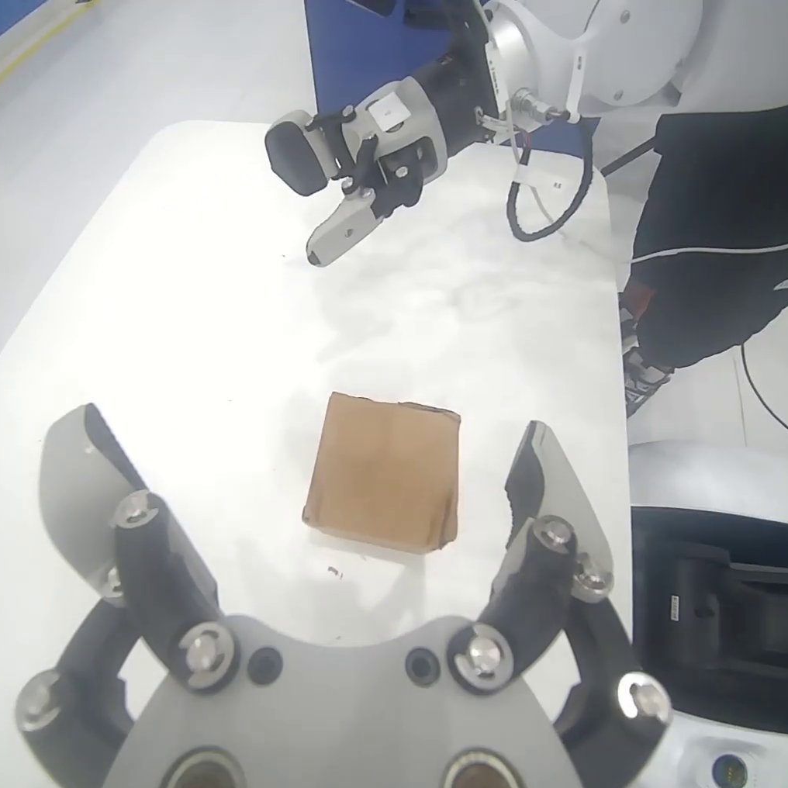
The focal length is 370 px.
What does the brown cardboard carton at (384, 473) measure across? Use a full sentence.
The brown cardboard carton at (384, 473) measures 8.1 cm across.
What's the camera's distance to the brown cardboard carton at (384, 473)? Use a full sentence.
In this image, the depth of the brown cardboard carton at (384, 473) is roughly 21.0 cm.
